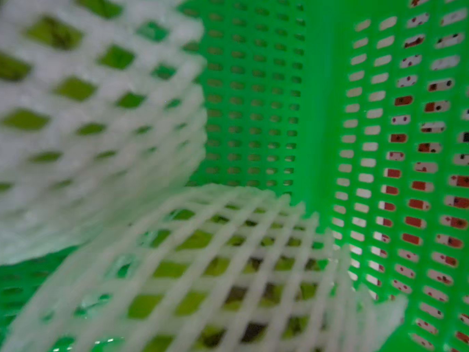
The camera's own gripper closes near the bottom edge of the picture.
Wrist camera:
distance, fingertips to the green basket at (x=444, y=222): 0.095 meters.
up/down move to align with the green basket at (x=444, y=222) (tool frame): Up: 0.042 meters.
